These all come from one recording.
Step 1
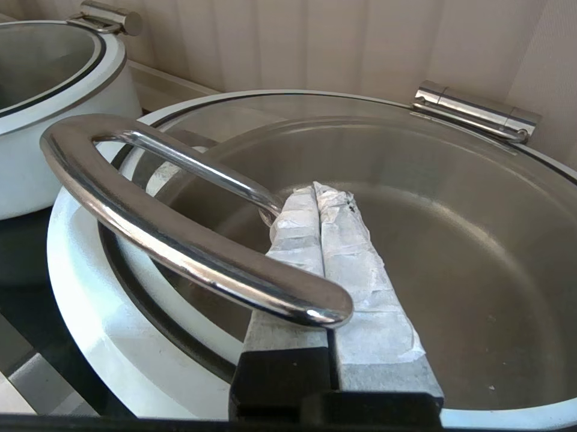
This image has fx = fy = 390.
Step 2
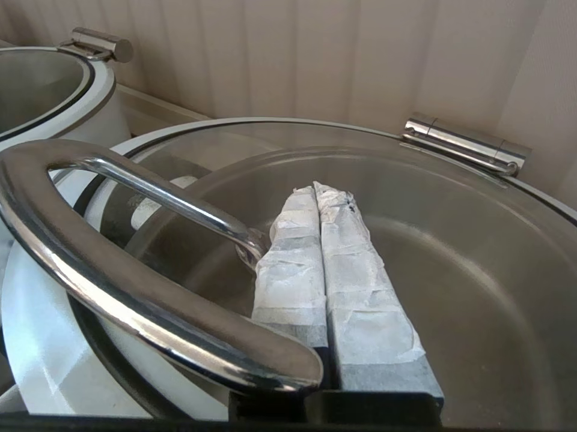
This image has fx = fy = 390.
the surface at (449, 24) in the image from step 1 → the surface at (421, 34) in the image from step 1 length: 2.8 cm
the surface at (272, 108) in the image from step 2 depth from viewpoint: 52.7 cm
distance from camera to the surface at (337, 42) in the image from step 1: 45.2 cm
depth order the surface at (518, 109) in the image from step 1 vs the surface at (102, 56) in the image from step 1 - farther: the surface at (102, 56) in the image from step 1
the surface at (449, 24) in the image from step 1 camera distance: 37.4 cm
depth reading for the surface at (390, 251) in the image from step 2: 34.0 cm
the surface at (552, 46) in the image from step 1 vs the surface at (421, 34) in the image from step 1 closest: the surface at (552, 46) in the image from step 1
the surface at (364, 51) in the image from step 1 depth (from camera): 43.9 cm
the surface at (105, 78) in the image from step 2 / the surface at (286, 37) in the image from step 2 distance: 23.5 cm
